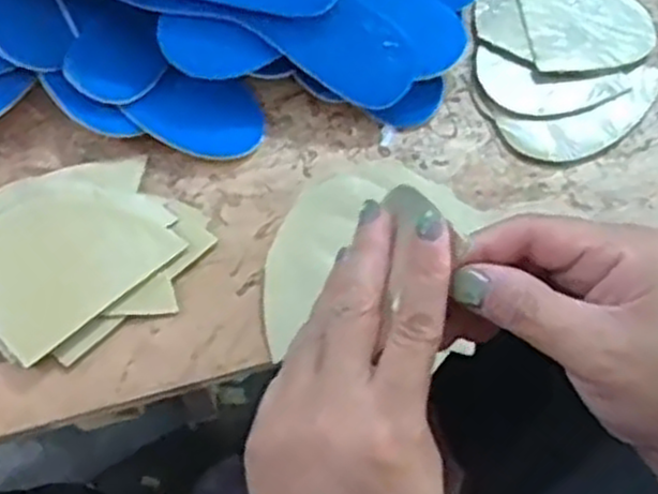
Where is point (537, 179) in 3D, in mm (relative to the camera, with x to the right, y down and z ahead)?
(123, -40, 482)

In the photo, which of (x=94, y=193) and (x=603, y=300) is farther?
(x=94, y=193)

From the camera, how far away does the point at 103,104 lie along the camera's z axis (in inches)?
18.80

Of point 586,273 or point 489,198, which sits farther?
point 489,198

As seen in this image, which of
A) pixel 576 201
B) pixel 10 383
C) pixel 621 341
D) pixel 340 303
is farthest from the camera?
pixel 576 201

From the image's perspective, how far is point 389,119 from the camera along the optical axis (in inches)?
19.59

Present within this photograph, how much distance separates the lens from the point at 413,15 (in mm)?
491

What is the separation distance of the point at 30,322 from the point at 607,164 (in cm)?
33.9

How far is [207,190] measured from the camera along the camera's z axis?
0.47 meters

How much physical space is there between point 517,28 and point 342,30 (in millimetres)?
120

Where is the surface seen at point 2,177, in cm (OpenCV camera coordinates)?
(-19.3, -4.1, 47.8)

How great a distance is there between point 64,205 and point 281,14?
16.3 centimetres

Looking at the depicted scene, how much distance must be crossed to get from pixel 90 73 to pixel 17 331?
0.16 metres

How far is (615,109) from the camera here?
49.5cm

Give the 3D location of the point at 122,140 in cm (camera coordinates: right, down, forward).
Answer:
(-12.4, -6.4, 48.8)

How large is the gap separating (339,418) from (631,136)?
0.30 m

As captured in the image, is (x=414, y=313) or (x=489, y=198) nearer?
(x=414, y=313)

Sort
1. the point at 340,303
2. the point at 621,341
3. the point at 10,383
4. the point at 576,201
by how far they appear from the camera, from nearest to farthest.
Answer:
the point at 621,341
the point at 340,303
the point at 10,383
the point at 576,201

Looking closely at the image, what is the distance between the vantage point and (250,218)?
470mm

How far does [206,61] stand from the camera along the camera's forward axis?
47.1cm

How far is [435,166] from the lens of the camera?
481 mm

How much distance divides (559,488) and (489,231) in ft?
1.03

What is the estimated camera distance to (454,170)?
480 mm
